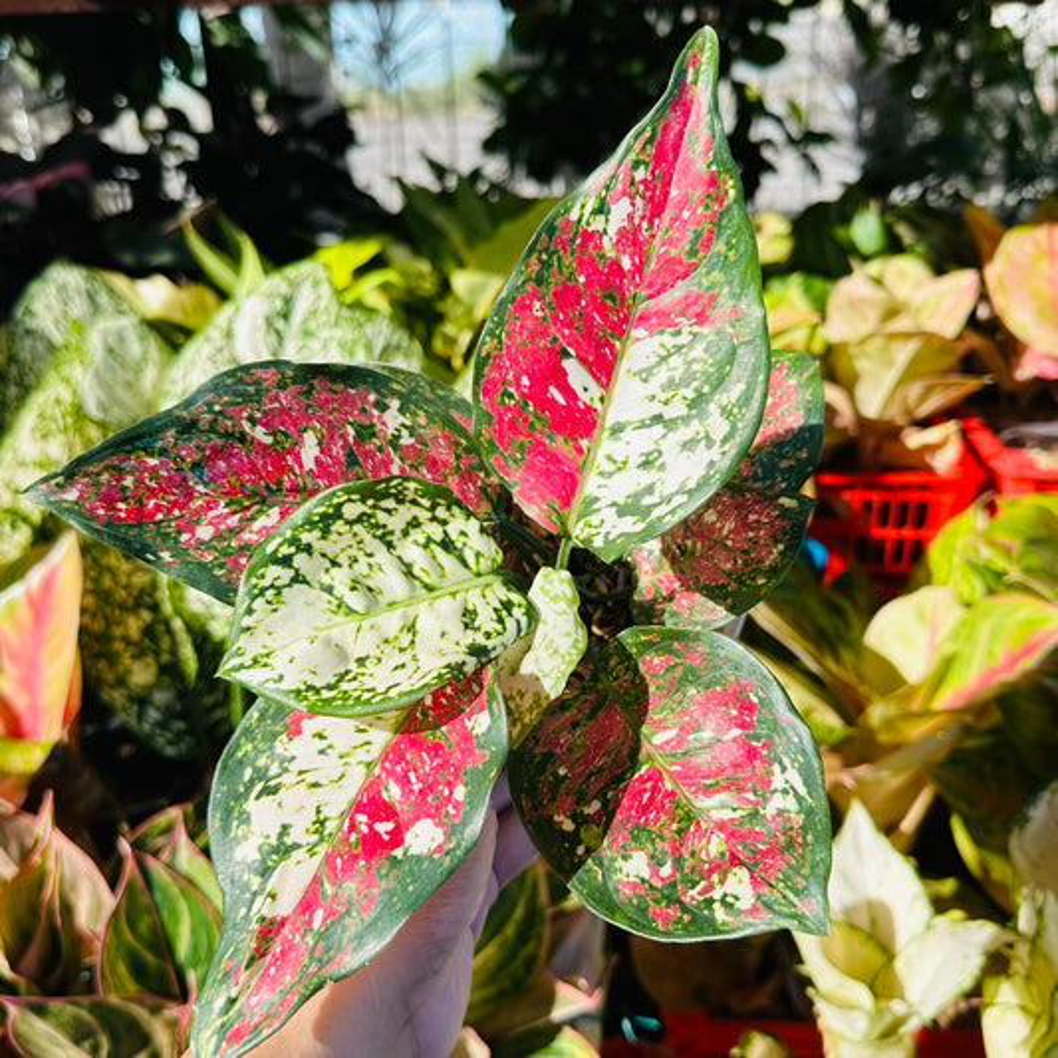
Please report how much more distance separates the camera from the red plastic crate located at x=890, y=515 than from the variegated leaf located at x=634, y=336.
72.0cm.
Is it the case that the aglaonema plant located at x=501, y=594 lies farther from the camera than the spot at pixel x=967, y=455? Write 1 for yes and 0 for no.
0
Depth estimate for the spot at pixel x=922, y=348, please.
116.8cm.
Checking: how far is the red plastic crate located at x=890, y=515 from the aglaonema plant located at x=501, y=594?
76.9cm.
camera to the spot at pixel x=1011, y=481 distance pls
111.8cm.
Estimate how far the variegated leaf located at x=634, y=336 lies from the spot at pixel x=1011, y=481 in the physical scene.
76.0cm.
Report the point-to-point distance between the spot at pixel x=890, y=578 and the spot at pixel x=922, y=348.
18.0cm.
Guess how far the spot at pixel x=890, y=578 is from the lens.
119.6cm.
